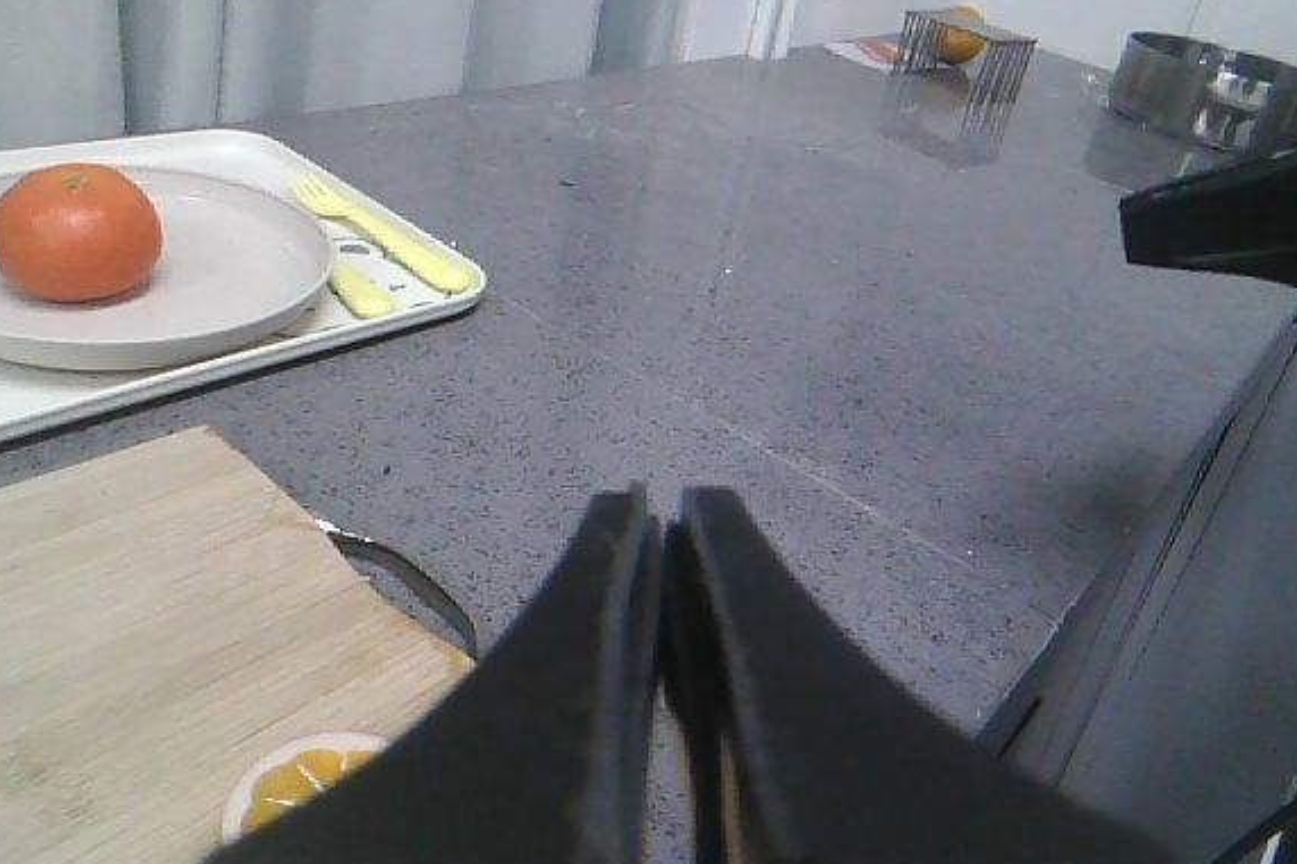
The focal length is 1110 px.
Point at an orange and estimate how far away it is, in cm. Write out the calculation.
Position in the image: (78, 227)
Opposite edges: (75, 164), (75, 300)
Apparent size = 300 - 164 = 136 px
Physical size ≈ 6.4 cm
Distance = focal length × physical size / apparent size = 1110 × 6.4 / 136 = 52.2 cm
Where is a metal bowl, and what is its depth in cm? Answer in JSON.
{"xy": [1211, 94], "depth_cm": 128.8}
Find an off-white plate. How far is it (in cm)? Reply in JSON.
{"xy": [243, 264], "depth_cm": 60.4}
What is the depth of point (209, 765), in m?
0.311
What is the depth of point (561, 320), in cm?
62.0
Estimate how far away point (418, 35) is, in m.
0.915
